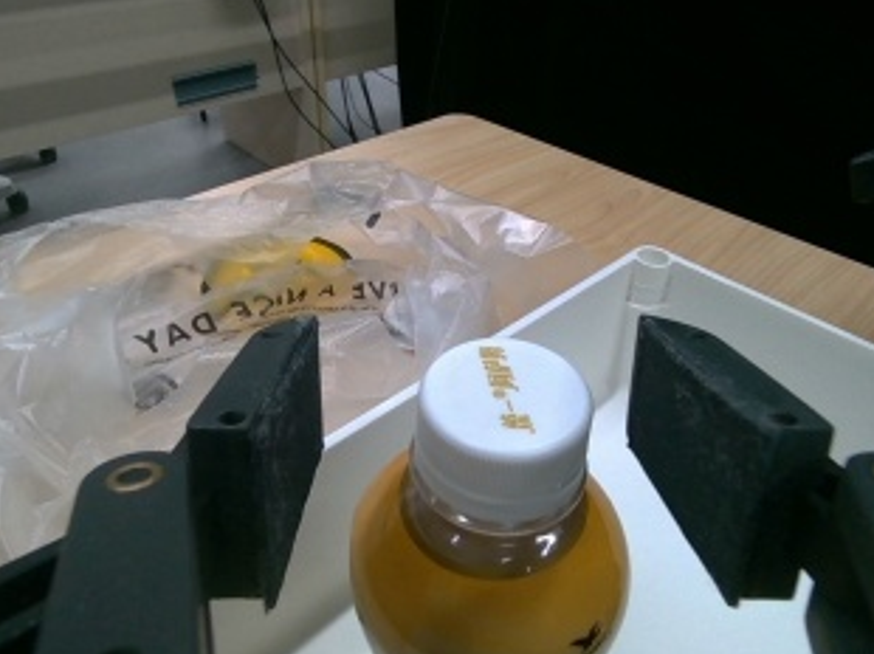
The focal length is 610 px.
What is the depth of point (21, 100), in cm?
120.6
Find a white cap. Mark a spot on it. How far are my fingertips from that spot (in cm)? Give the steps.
Where the fingertips would meet: pixel (464, 368), depth ≈ 11.4 cm
White cap: pixel (506, 393), depth ≈ 8.3 cm
Forward = object depth − fingertip depth = 8.3 − 11.4 = -3.1 cm
Right of the fingertips ≈ 0.3 cm
Down from the fingertips ≈ 0.1 cm
Distance = √(forward² + right² + down²) = √((-3.1)² + 0.3² + 0.1²) = 3.1 cm
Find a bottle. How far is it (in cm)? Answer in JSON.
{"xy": [489, 545], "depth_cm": 10.4}
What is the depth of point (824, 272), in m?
0.443
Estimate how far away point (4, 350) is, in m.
0.232
